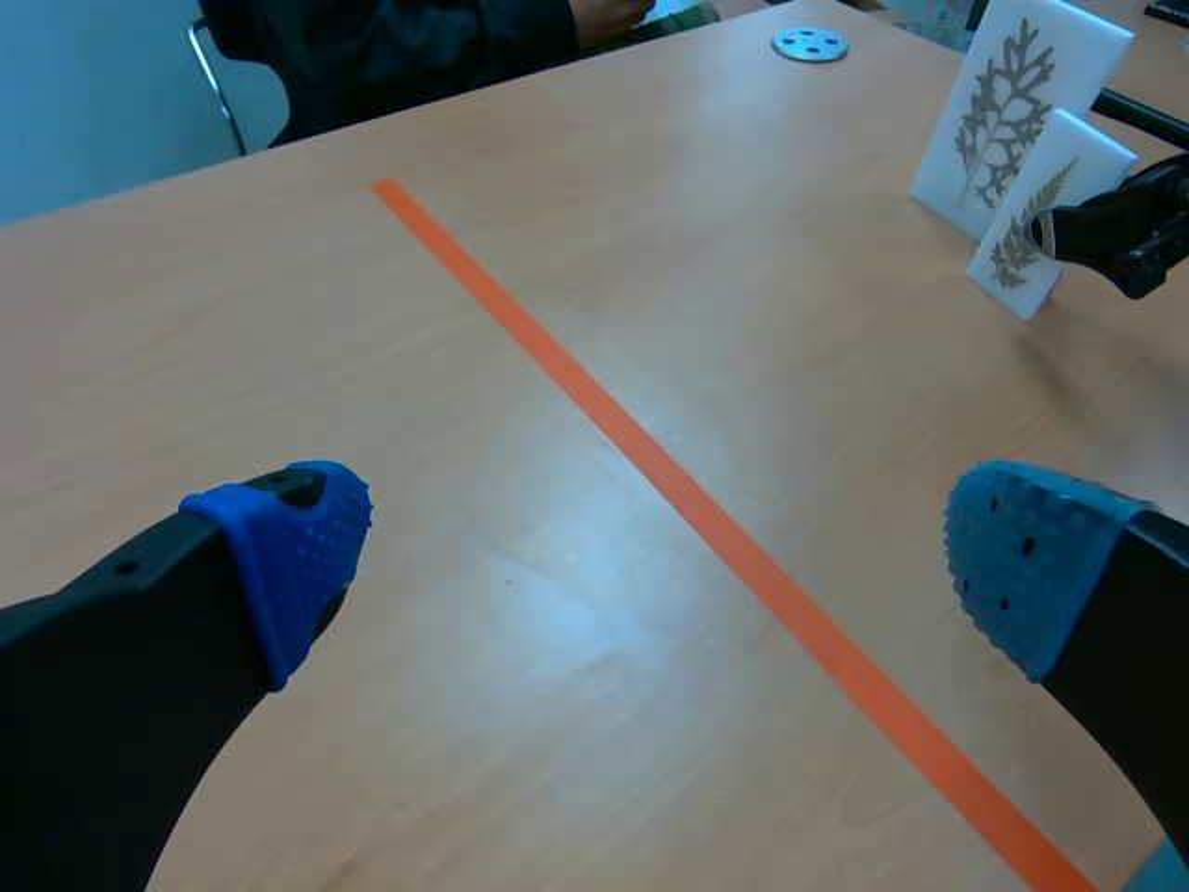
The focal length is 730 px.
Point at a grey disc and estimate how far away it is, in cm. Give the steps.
Position in the image: (807, 45)
Edges: (773, 44), (848, 44)
Apparent size = 848 - 773 = 75 px
True size ≈ 7.1 cm
Depth = focal length × true size / apparent size = 730 × 7.1 / 75 = 69.1 cm
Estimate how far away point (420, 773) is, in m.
0.283
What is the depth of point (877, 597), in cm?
33.4
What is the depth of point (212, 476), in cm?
36.8
